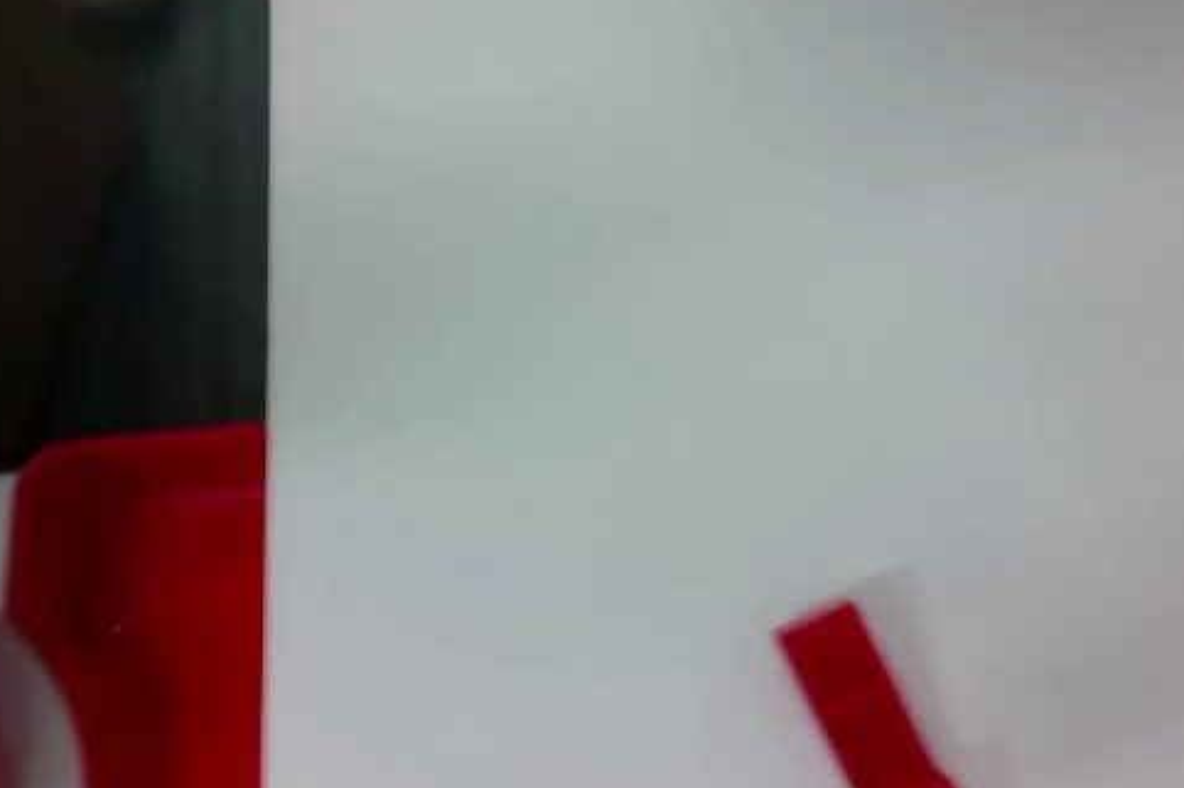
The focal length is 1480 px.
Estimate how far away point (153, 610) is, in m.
0.863
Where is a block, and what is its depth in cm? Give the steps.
Location: (883, 752)
Opposite edges: (843, 770), (916, 730)
Size in the image = sqrt((916 - 843)**2 + (770 - 730)**2) = 83 px
True size ~ 1.5 cm
Depth = focal length * true size / size in the image = 1480 * 1.5 / 83 = 26.7 cm
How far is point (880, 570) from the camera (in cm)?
28.0
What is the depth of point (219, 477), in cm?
84.9
